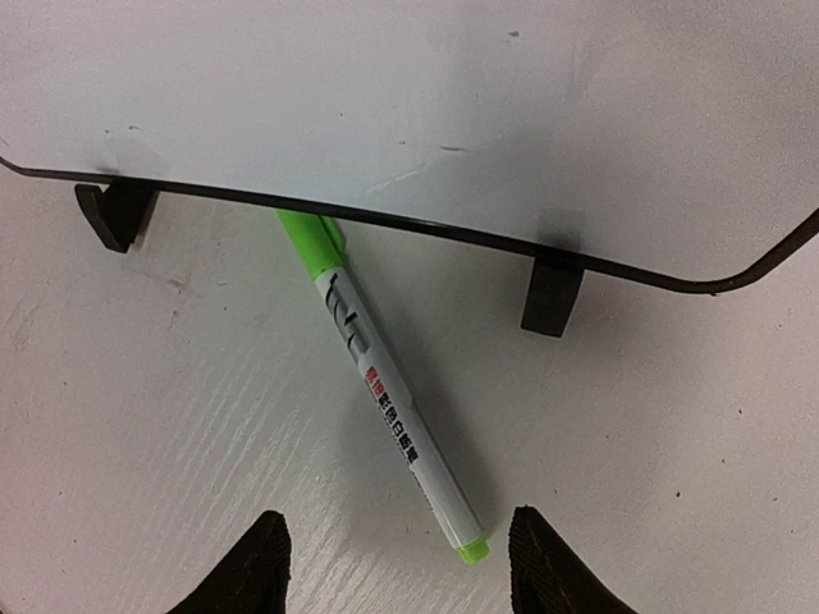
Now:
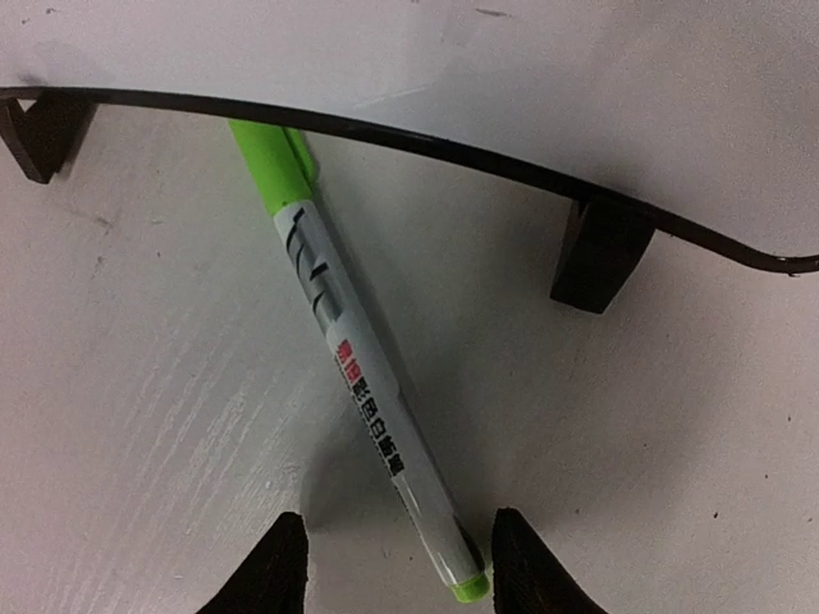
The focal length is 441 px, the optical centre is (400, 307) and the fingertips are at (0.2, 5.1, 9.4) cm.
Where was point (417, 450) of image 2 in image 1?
[428, 444]
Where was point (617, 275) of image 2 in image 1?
[565, 308]
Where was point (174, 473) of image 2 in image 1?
[242, 476]
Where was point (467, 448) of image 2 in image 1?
[466, 441]
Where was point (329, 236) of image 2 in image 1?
[356, 292]
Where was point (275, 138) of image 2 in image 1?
[313, 222]
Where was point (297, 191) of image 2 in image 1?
[332, 261]
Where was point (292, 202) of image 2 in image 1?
[328, 269]
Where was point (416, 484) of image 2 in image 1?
[428, 469]
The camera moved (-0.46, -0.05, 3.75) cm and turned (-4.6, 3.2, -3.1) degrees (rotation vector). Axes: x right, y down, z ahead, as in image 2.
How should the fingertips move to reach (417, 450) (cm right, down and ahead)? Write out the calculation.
In image 1: (428, 444)
Lens distortion: small
Corrected for the turn = (428, 444) rotated by (4.6, -3.2, 3.1) degrees = (397, 406)
Parallax in y = 406 - 450 = -44 px
Pixels from centre = 406 - 307 = 99 px
Depth = (focal length × move down - pixels from centre × move ahead) / parallax = (441 × (-0.05) - 99 × 3.75) / (-44) = (-22.05 - 371.25) / (-44) = -393.3 / (-44) = 8.9 cm
Right of the camera = (x - centre x) × depth / focal length = (417 - 400) × 8.9 / 441 = 0.3 cm
Down from the camera = (y - centre y) × depth / focal length = (450 - 307) × 8.9 / 441 = 2.9 cm
From the fingertips = (right, down, depth) - fingertips = (0.3, 2.9, 8.9) - (0.2, 5.1, 9.4) = (0.1, -2.2, -0.5) cm
Is that point where the fingertips would close? no
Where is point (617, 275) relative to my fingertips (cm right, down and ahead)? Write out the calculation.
In image 1: (565, 308)
Lens distortion: too large to triangulate
Depth ≈ 8.2 cm
Right of the camera ≈ 4.4 cm
Down from the camera ≈ -0.6 cm
From the fingertips = (right, down, depth) - fingertips = (4.4, -0.6, 8.2) - (0.2, 5.1, 9.4) = (4.2, -5.7, -1.2) cm
Is that point where the fingertips would close? no
